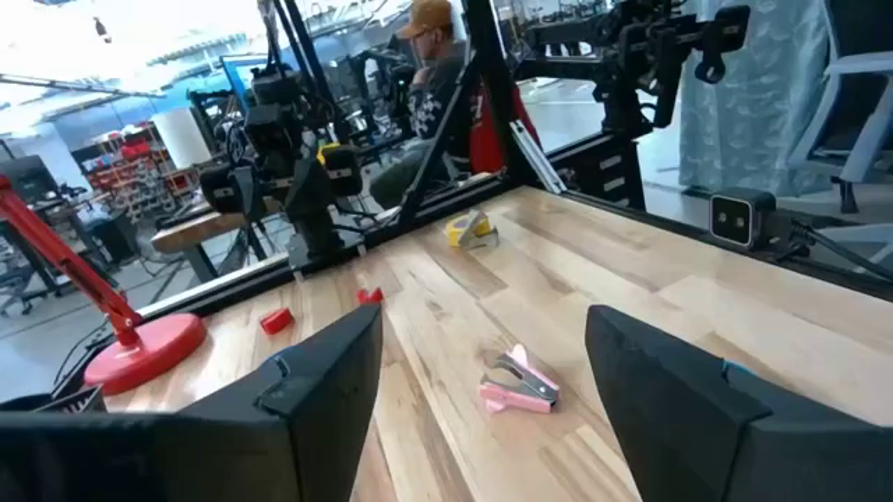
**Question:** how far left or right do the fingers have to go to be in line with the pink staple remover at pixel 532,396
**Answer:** Right by 5 cm.

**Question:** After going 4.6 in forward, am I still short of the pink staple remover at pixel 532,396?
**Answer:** Yes.

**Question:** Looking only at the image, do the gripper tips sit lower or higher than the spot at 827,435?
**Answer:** Higher.

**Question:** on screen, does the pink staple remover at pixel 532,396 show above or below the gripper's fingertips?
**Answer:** Below.

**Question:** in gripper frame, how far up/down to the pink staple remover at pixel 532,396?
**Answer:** Down by 15 cm.

